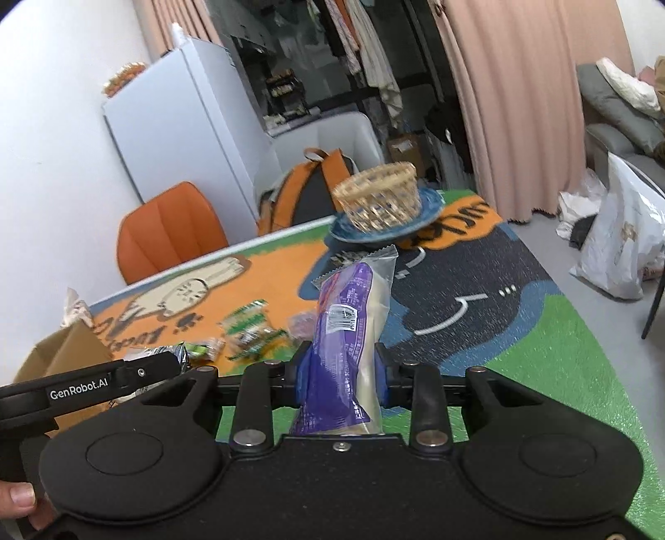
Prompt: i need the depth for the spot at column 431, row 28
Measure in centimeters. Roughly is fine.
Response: 205 cm

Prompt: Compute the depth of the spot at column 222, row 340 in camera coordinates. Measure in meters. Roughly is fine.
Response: 0.32 m

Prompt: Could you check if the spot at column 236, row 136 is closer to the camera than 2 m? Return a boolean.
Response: True

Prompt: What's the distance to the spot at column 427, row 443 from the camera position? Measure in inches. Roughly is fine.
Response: 2 in

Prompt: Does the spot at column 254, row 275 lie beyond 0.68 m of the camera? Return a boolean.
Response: False

